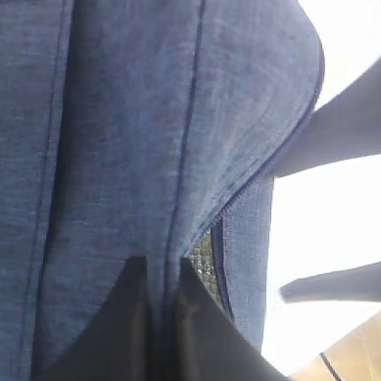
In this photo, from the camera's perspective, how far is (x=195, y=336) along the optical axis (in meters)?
0.08

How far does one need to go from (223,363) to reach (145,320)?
0.070 feet

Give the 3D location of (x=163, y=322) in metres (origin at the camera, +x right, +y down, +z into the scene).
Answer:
(-0.006, 0.028, 0.103)

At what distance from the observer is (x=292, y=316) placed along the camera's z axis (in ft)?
1.49

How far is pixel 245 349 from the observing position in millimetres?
81

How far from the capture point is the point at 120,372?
72 mm

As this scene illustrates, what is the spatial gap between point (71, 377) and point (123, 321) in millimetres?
18

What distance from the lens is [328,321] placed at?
47.9cm

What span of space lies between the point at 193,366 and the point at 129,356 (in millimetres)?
10

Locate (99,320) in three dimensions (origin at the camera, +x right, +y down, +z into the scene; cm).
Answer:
(-1.6, 2.3, 8.7)

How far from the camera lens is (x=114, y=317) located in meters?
0.09

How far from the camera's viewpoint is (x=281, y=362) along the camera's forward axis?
44.3 cm

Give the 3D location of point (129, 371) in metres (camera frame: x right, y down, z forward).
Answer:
(-0.009, 0.027, 0.073)

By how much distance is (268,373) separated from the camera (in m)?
0.07

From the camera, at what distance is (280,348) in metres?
0.44
